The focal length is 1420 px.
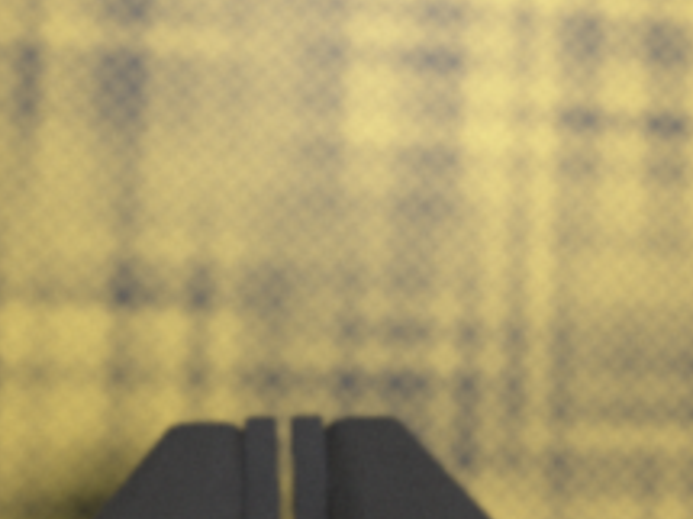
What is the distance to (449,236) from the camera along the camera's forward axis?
5.04 inches

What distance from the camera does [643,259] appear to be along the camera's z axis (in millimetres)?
133

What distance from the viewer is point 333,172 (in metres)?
0.125

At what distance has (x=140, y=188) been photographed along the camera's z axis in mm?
121

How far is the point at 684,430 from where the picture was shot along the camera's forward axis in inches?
5.28

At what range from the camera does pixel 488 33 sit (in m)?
0.129
